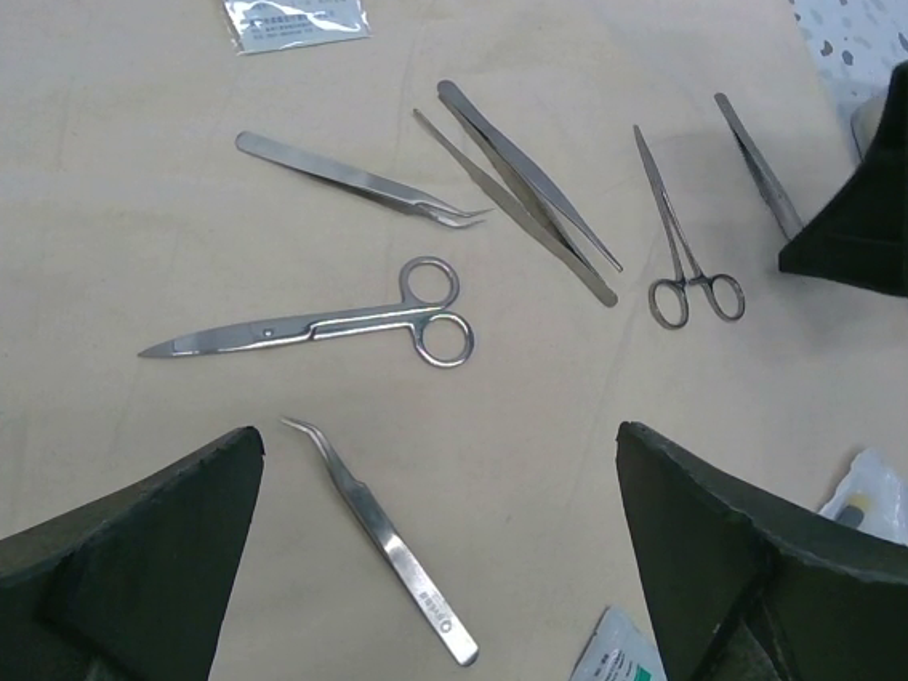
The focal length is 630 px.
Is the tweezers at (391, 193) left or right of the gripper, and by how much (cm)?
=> 2.9 cm to the left.
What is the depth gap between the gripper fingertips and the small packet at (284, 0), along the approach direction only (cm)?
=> 23.6 cm.
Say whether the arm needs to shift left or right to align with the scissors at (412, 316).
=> Left.
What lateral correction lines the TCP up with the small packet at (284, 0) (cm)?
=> 8.1 cm to the left.
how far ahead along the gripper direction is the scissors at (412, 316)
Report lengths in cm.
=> 11.0 cm.
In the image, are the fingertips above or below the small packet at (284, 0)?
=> Below.
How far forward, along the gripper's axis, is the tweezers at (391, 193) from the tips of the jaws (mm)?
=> 159 mm.
